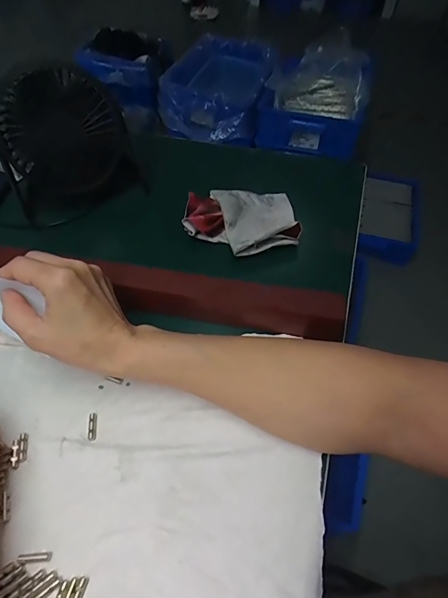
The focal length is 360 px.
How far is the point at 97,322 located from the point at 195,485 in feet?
0.443

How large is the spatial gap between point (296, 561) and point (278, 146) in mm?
1138

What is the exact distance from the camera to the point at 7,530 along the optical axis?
0.245 metres

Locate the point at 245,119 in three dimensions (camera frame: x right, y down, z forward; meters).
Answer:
(0.066, -0.556, 1.127)

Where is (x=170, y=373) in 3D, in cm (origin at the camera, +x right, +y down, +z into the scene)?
(-3.9, 5.5, 26.7)

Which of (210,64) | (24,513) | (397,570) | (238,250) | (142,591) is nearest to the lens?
(142,591)

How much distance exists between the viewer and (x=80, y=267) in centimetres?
26.7

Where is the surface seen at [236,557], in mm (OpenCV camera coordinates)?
(8, 165, 232)

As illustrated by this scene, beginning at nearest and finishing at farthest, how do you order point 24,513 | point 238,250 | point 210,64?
1. point 24,513
2. point 238,250
3. point 210,64

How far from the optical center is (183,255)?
0.529 m

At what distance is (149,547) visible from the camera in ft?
0.779

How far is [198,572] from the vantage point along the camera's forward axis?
0.750 feet

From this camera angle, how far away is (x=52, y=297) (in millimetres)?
250

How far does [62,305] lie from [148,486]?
0.142 metres

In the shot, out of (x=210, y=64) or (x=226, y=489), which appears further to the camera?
(x=210, y=64)

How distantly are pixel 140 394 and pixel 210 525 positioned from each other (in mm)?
111

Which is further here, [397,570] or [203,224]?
[397,570]

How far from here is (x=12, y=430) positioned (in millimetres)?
285

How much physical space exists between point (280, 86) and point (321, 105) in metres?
0.155

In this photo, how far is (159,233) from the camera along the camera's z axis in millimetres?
513

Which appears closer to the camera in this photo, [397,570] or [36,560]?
[36,560]

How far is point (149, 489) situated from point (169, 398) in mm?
66

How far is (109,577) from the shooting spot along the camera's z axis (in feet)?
0.751
